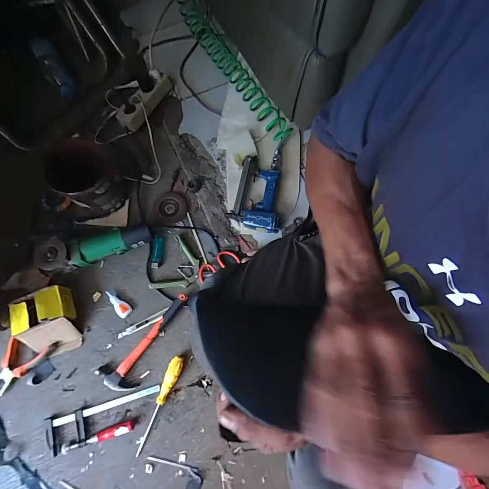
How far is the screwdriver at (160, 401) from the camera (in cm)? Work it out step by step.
Opposite edges: (178, 355), (138, 456)
True size across the line of sight ≈ 25.1 cm
Size in pixels = sqrt((178 - 138)^2 + (456 - 355)^2) = 109 px
Focal length ≈ 280 px
Depth = focal length * true size / size in pixels = 280 * 25.1 / 109 = 64.5 cm
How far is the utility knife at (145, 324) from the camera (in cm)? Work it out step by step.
Opposite edges: (117, 336), (166, 311)
True size across the line of sight ≈ 13.8 cm
Size in pixels = sqrt((166 - 117)^2 + (336 - 311)^2) = 55 px
Depth = focal length * true size / size in pixels = 280 * 13.8 / 55 = 70.3 cm
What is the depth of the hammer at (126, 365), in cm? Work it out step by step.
Opposite edges: (188, 296), (107, 387)
True size across the line of sight ≈ 29.6 cm
Size in pixels = sqrt((188 - 107)^2 + (387 - 296)^2) = 122 px
Depth = focal length * true size / size in pixels = 280 * 29.6 / 122 = 67.9 cm
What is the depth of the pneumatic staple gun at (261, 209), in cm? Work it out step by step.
Opposite edges: (278, 148), (276, 233)
True size across the line of sight ≈ 23.2 cm
Size in pixels = sqrt((278 - 276)^2 + (233 - 148)^2) = 85 px
Depth = focal length * true size / size in pixels = 280 * 23.2 / 85 = 76.4 cm
